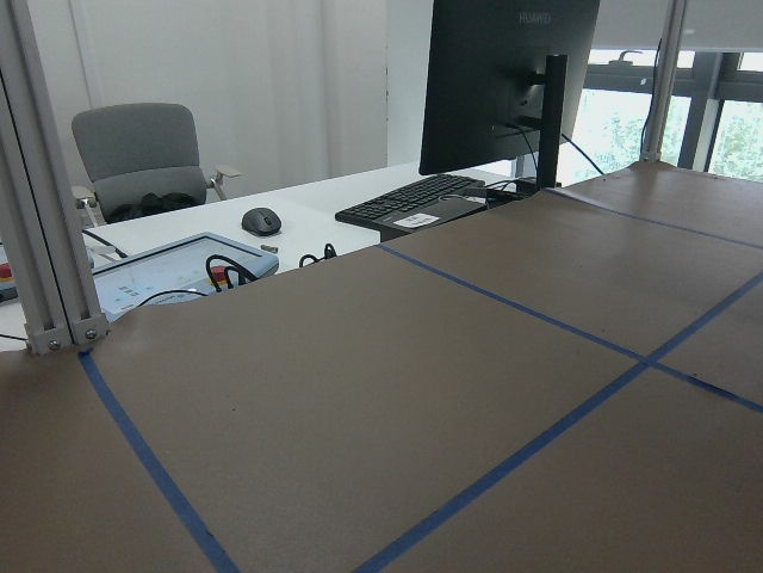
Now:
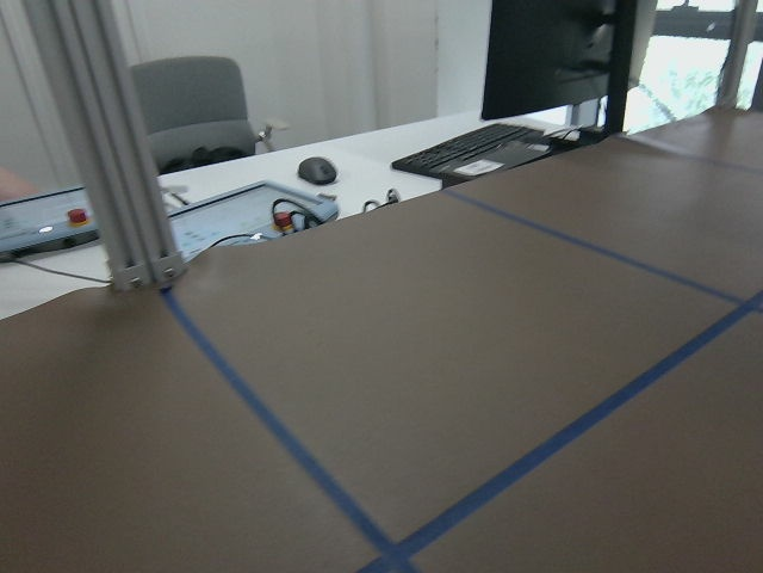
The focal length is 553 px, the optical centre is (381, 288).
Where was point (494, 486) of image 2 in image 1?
[392, 557]
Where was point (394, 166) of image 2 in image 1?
[337, 217]
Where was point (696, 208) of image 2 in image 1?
[614, 263]
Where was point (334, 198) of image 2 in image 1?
[276, 250]
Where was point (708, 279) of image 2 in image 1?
[618, 335]
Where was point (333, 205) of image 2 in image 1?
[273, 258]
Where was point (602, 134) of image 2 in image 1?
[535, 187]
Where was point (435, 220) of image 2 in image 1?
[366, 276]
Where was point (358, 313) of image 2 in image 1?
[278, 375]
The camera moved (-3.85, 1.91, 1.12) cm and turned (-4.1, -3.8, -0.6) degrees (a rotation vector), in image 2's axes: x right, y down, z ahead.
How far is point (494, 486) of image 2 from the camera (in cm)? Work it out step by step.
In image 1: (392, 557)
Lens distortion: small
With the camera's turn undone = (392, 557) rotated by (4.1, 3.8, 0.6) degrees = (425, 511)
Shift in x = 425 - 494 = -69 px
Pixels from centre = 425 - 381 = 44 px
Depth = (focal length * move right - pixels from centre * move ahead) / shift = (553 * (-3.85) - 44 * 1.12) / (-69) = (-2129.05 - 49.28) / (-69) = -2178.33 / (-69) = 31.6 cm
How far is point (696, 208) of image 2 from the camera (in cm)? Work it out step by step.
In image 1: (614, 263)
Lens distortion: small
With the camera's turn undone = (614, 263) rotated by (4.1, 3.8, 0.6) degrees = (660, 224)
Shift in x = 660 - 696 = -36 px
Pixels from centre = 660 - 381 = 279 px
Depth = (focal length * move right - pixels from centre * move ahead) / shift = (553 * (-3.85) - 279 * 1.12) / (-36) = (-2129.05 - 312.48) / (-36) = -2441.53 / (-36) = 67.8 cm
